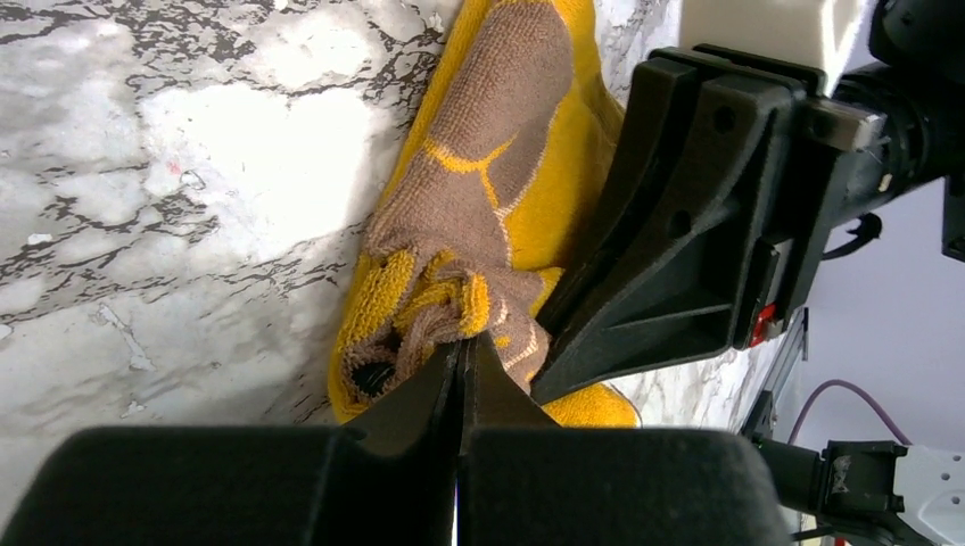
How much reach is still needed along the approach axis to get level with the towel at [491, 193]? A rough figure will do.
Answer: Around 4 centimeters
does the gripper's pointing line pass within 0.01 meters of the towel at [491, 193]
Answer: Nope
